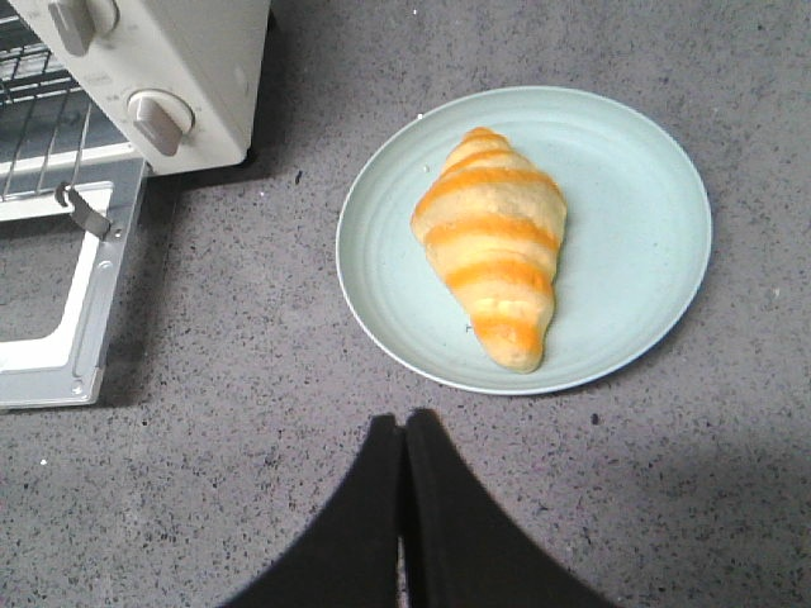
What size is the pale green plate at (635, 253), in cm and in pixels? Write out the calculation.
Physical span: about 19.8 cm
Edge pixels: (337, 240), (710, 240)
Span in the image = 710 - 337 = 373 px
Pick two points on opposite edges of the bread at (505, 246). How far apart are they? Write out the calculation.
Physical span: about 7.5 cm
Edge pixels: (448, 284), (565, 209)
Span in the image = sqrt((565 - 448)^2 + (284 - 209)^2) = 139 px
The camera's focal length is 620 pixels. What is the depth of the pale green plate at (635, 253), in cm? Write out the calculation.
Depth = focal length * physical span / span in the image = 620 * 19.8 / 373 = 32.9 cm
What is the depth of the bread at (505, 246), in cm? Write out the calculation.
Depth = focal length * physical span / span in the image = 620 * 7.5 / 139 = 33.5 cm
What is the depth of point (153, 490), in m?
0.335
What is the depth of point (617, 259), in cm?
34.1
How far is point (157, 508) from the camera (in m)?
0.330
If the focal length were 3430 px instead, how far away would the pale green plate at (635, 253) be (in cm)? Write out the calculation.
Depth = focal length * physical span / span in the image = 3430 * 19.8 / 373 = 182.1 cm
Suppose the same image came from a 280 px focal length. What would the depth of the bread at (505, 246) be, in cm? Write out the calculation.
Depth = focal length * physical span / span in the image = 280 * 7.5 / 139 = 15.1 cm
